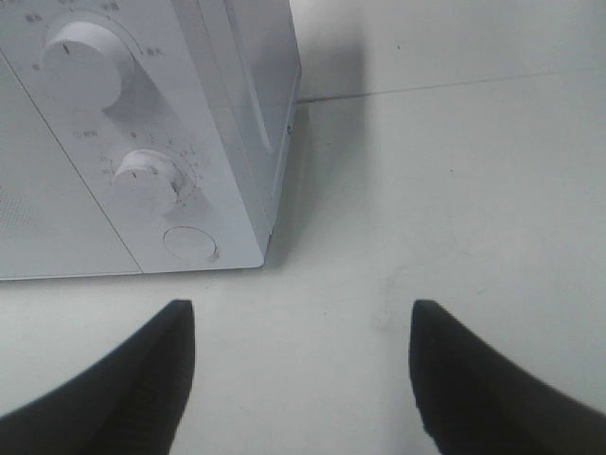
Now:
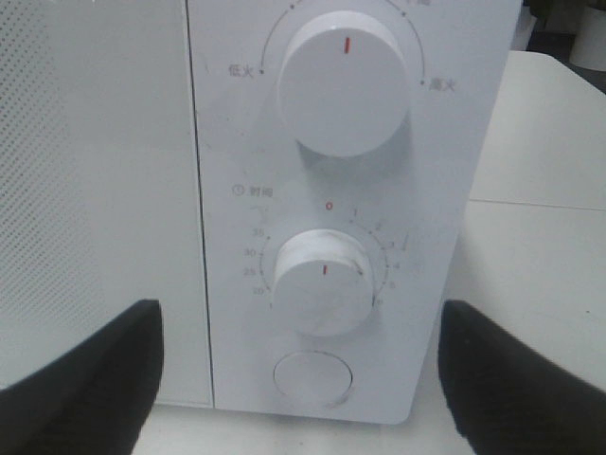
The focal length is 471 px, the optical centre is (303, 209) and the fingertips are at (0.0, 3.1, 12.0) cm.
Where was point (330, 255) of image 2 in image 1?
[135, 165]
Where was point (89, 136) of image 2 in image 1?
out of view
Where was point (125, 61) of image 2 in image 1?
out of view
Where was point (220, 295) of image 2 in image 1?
[104, 201]
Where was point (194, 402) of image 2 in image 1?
[128, 271]
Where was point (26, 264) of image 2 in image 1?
out of view
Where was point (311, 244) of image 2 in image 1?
[127, 161]
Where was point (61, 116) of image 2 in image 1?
out of view
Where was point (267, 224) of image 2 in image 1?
[104, 152]
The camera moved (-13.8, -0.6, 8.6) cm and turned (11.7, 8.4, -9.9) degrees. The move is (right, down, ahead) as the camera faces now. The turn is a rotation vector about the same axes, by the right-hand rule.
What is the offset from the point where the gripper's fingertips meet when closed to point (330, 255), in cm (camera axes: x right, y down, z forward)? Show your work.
Match in image 1: (135, 165)
Lens distortion: small
With the camera's turn undone = (135, 165) rotated by (-11.7, -8.4, 9.9) degrees = (56, 225)
Shift in x = 56 - 330 = -274 px
Pixels from centre = 56 - 303 = -247 px
Depth = (focal length · move right - pixels from centre · move ahead) / shift = (471 · (-13.8) - (-247) · 8.6) / (-274) = (-6499.8 - (-2124.2)) / (-274) = -4375.6 / (-274) = 16.0 cm
Right of the camera = (x - centre x) · depth / focal length = (330 - 303) · 16.0 / 471 = 0.9 cm
Down from the camera = (y - centre y) · depth / focal length = (255 - 209) · 16.0 / 471 = 1.6 cm
From the fingertips = (right, down, depth) - fingertips = (0.9, 1.6, 16.0) - (0.0, 3.1, 12.0) = (0.9, -1.5, 4.0) cm
Would closing now pinch that exact spot? no
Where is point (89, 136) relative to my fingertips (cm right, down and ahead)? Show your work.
Match in image 1: out of view, so can't triangulate
Estimated depth ≈ 16.1 cm
Right of the camera = (x - centre x) · depth / focal length = (89 - 303) · 16.1 / 471 = -7.3 cm
Down from the camera = (y - centre y) · depth / focal length = (136 - 209) · 16.1 / 471 = -2.5 cm
From the fingertips = (right, down, depth) - fingertips = (-7.3, -2.5, 16.1) - (0.0, 3.1, 12.0) = (-7.3, -5.6, 4.1) cm
Would closing now pinch that exact spot? no
